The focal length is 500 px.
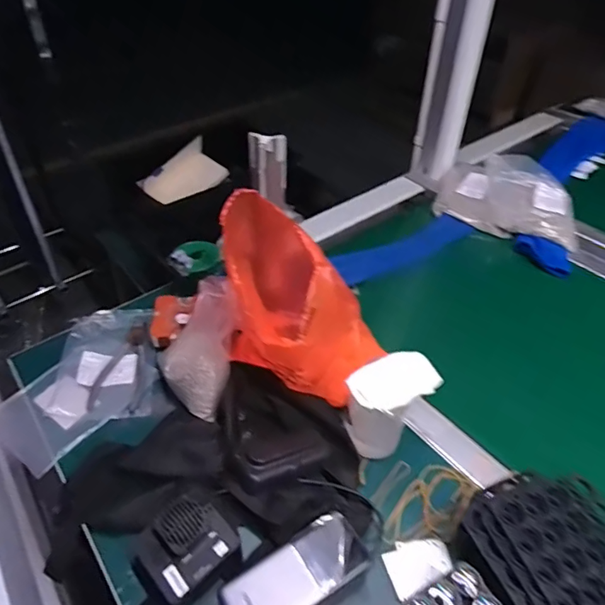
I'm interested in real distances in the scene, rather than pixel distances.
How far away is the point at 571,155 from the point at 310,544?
3.076ft

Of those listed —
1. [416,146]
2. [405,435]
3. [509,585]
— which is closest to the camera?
[509,585]

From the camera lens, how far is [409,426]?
59.0 centimetres

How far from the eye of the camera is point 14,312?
1.414 metres

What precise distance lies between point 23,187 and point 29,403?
911 millimetres

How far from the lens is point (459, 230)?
35.07 inches

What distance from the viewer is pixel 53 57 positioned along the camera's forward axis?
3.429 ft

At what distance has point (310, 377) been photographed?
0.547 m

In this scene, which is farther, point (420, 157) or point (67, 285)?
point (67, 285)

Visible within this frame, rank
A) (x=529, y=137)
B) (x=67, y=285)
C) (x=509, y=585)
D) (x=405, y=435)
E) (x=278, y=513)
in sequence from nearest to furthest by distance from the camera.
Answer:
(x=509, y=585)
(x=278, y=513)
(x=405, y=435)
(x=529, y=137)
(x=67, y=285)

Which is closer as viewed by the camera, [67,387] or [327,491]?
[327,491]

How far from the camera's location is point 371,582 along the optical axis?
48.0 centimetres

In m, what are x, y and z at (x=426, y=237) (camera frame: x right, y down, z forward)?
(0.218, -0.115, 0.896)

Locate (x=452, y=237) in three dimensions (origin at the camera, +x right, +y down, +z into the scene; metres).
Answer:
(0.260, -0.114, 0.885)

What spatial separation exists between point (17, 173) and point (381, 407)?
3.899ft

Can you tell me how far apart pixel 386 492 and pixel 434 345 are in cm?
24.6

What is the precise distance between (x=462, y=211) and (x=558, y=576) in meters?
0.598

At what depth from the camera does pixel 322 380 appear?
0.571m

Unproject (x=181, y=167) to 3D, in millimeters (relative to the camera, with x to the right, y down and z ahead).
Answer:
(-317, -354, 1275)

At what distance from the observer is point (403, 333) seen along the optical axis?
0.739 metres

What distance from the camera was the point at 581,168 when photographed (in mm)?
1036

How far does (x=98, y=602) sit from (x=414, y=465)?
0.357 m

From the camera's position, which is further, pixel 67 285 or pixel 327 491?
pixel 67 285
